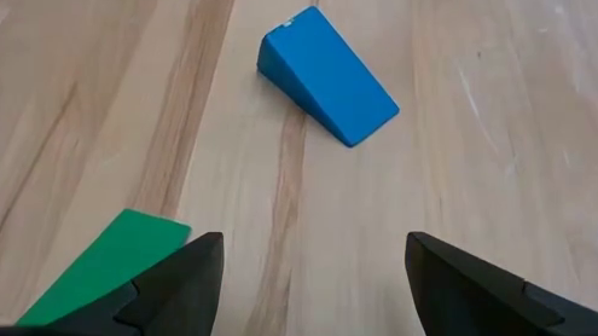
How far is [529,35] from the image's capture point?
0.618ft

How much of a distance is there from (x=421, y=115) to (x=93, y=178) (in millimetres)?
139

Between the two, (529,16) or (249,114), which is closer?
(249,114)

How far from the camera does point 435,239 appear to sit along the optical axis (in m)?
0.102

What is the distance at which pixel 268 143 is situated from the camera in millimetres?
164

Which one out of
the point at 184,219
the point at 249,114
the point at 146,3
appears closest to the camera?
the point at 184,219

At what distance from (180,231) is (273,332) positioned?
50mm

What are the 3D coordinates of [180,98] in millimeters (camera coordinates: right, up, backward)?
(-55, 32, -180)

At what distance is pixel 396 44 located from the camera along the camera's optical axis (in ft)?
0.626

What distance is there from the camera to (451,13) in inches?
7.87

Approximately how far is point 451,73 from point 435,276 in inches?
4.59

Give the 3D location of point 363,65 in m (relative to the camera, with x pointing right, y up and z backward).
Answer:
(0.026, 0.042, -0.167)

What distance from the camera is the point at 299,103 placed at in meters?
0.172

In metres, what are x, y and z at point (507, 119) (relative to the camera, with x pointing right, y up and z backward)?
(0.084, 0.020, -0.164)

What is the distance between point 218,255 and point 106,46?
6.28 inches

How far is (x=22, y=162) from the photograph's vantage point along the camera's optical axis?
166mm

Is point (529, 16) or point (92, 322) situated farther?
point (529, 16)

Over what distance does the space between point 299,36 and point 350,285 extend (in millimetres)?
99

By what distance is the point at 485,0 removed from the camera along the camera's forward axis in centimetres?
20.4

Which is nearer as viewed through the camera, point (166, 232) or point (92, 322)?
point (92, 322)

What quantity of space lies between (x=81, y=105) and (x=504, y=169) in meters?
0.185

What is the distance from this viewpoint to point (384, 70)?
18.2cm

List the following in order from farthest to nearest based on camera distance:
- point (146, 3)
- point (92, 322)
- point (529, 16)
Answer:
point (146, 3)
point (529, 16)
point (92, 322)
